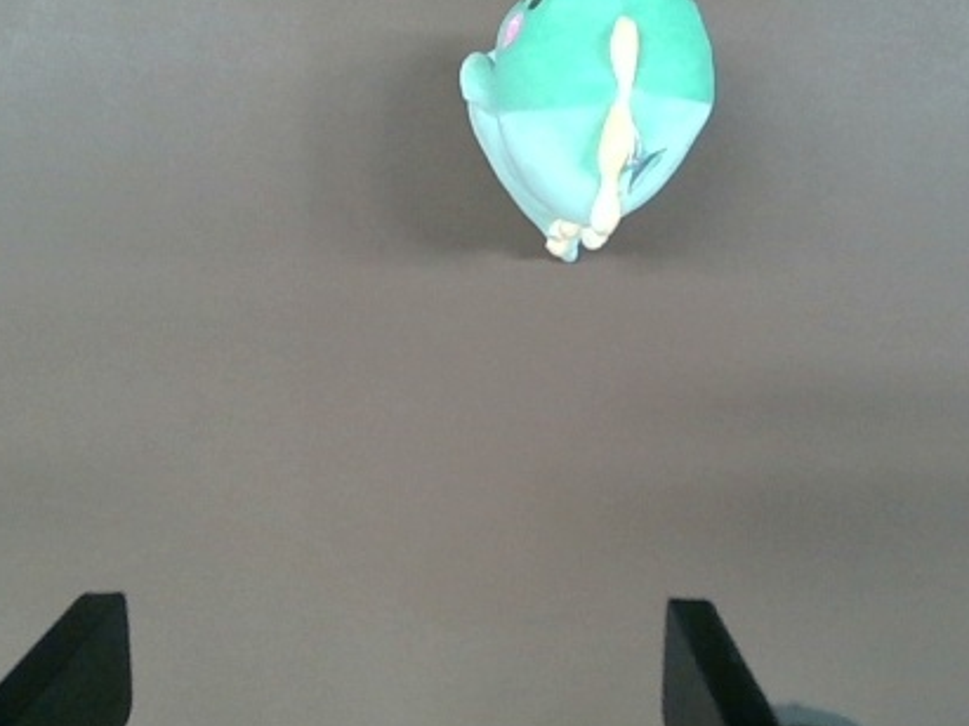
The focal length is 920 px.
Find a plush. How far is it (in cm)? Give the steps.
Location: (588, 102)
Edge pixels: (512, 10), (670, 176)
Span in pixels = √((670 − 512)² + (176 − 10)²) = 229 px
Physical span ≈ 10.6 cm
Depth = focal length × physical span / span in pixels = 920 × 10.6 / 229 = 42.6 cm
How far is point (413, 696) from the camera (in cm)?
63.4
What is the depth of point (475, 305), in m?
0.593
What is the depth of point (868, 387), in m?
0.603
